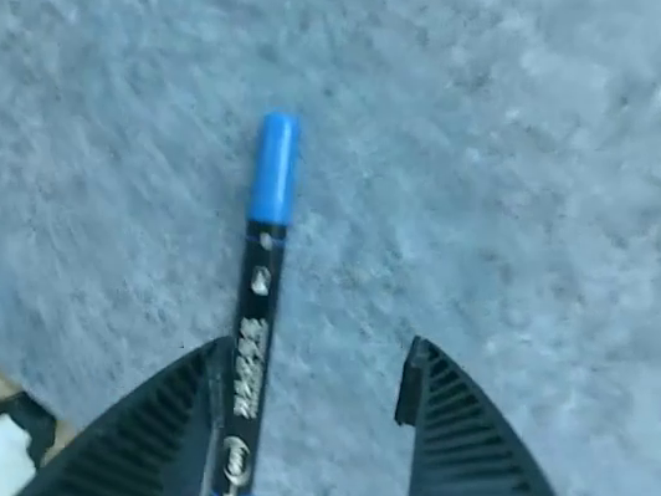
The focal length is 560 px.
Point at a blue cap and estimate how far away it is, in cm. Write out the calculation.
Location: (278, 142)
Edges: (268, 223), (283, 114)
Span in the image = sqrt((283 - 268)**2 + (223 - 114)**2) = 110 px
Physical span ~ 2.7 cm
Depth = focal length * physical span / span in the image = 560 * 2.7 / 110 = 13.7 cm
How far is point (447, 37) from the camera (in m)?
0.134
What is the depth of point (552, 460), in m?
0.139
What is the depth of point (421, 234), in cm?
13.9
